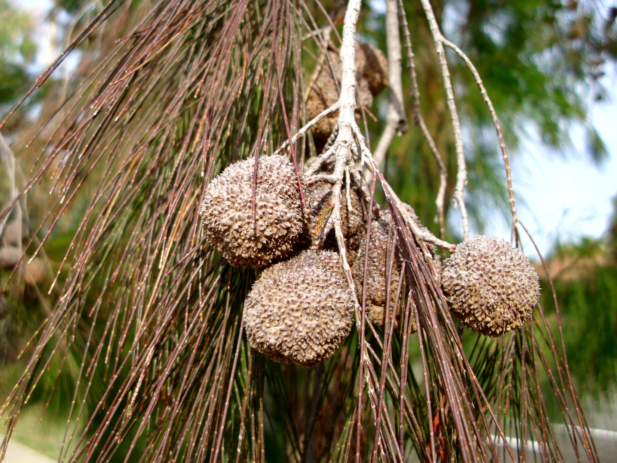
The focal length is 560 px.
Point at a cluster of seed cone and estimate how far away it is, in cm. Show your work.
Location: (318, 276)
Edge pixels: (204, 229), (532, 308)
Size in pixels = √((532 − 204)² + (308 − 229)²) = 337 px
Actual size ≈ 7.9 cm
Depth = focal length × actual size ÷ size in pixels = 560 × 7.9 ÷ 337 = 13.1 cm
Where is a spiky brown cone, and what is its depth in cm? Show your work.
Location: (268, 212)
Edge pixels: (231, 264), (277, 155)
Size in pixels = √((277 − 231)² + (264 − 155)²) = 118 px
Actual size ≈ 2.7 cm
Depth = focal length × actual size ÷ size in pixels = 560 × 2.7 ÷ 118 = 12.8 cm
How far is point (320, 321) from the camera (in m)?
0.126
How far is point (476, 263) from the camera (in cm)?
13.8
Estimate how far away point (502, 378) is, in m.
0.168
